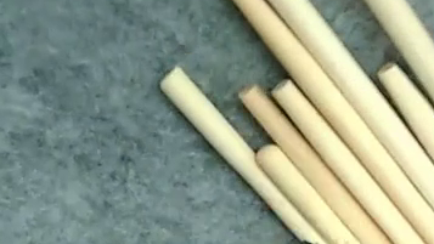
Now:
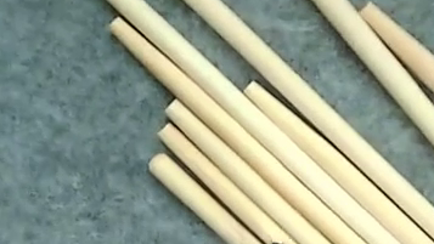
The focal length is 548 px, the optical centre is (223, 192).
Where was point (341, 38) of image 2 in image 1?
out of view
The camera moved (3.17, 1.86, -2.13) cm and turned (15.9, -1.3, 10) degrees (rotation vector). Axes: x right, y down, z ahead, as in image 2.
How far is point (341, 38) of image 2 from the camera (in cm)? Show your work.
In image 1: out of view, so can't triangulate
Estimated depth ≈ 12.7 cm
